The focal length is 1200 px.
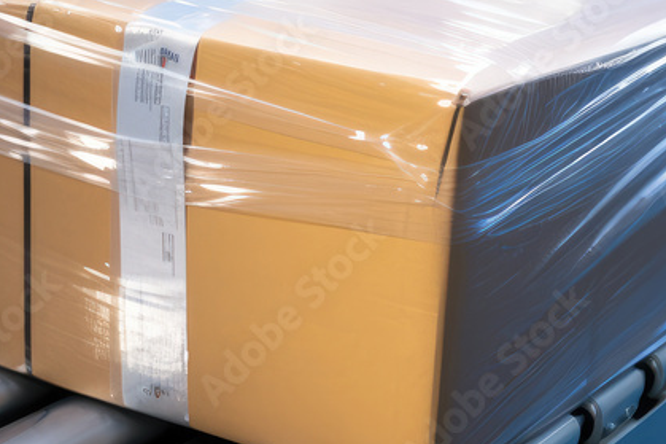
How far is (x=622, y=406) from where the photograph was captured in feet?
3.62

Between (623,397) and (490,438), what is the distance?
0.20 m

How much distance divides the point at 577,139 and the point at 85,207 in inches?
15.9

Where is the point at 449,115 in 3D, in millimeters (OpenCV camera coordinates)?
(78, -72, 804)

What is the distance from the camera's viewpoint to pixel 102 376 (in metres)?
1.06

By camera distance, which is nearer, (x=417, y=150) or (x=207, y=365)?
(x=417, y=150)

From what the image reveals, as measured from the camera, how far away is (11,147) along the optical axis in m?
1.03

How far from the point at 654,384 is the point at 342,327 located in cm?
39

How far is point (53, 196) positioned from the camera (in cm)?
102

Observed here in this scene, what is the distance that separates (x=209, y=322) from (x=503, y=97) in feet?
1.00

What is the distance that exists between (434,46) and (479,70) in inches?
2.6

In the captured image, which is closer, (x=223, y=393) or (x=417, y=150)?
(x=417, y=150)

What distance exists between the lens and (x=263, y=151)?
90 centimetres

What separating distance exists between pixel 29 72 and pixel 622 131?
0.49 m

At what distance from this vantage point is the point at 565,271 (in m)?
0.97

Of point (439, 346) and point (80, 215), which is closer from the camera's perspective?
point (439, 346)

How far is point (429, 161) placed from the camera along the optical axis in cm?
82

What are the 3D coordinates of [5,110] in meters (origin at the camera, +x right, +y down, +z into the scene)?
(-0.28, -0.09, 1.02)

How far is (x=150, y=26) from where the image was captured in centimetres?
93

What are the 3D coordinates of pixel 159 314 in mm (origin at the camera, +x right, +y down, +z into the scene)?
(-140, 73, 991)

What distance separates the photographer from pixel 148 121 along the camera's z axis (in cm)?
94
